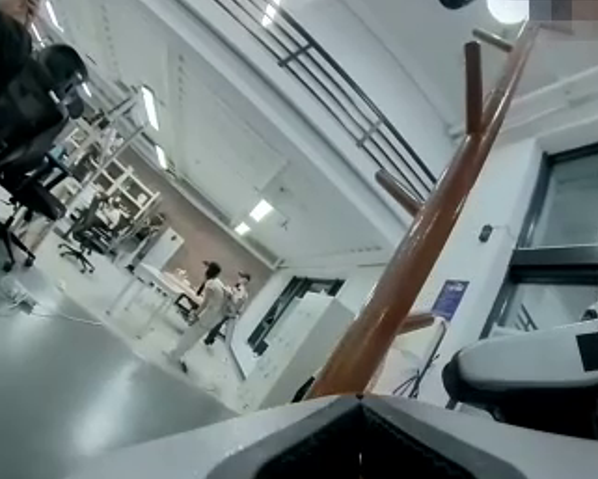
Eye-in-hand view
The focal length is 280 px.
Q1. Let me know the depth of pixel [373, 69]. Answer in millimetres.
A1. Around 3933 mm

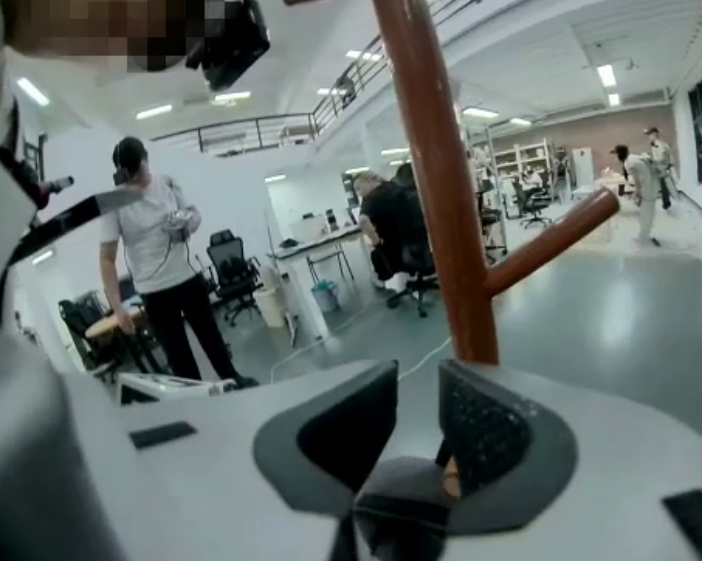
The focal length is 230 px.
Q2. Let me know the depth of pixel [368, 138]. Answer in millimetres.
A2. Around 4186 mm

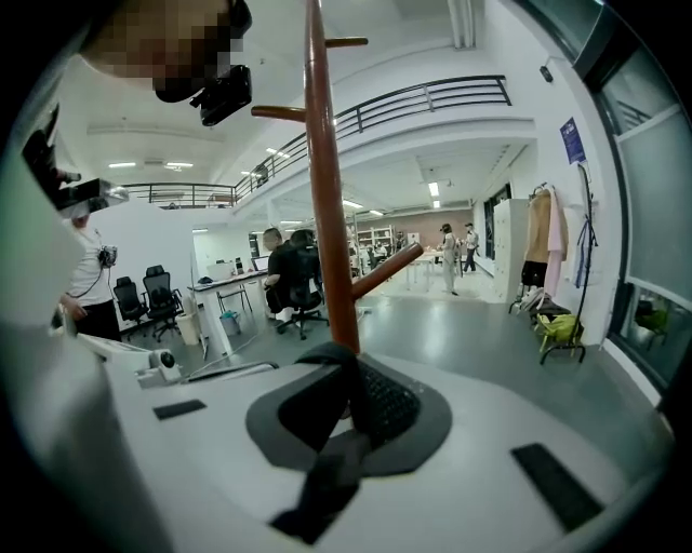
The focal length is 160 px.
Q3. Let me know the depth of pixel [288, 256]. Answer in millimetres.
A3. Around 1747 mm

